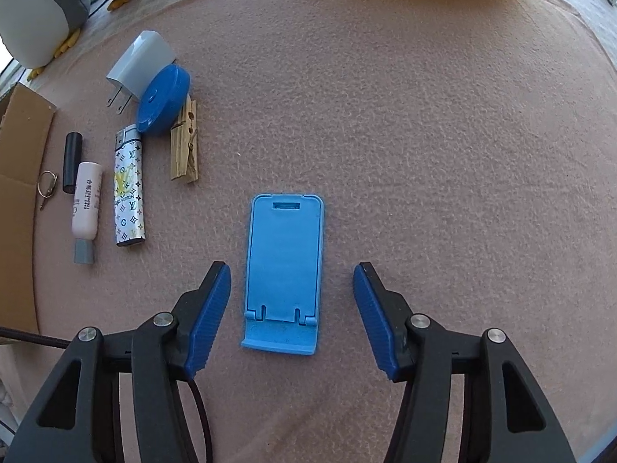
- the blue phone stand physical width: 3.7 cm
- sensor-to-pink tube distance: 14.8 cm
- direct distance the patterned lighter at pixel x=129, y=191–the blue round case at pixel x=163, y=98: 6.0 cm
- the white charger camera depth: 15.3 cm
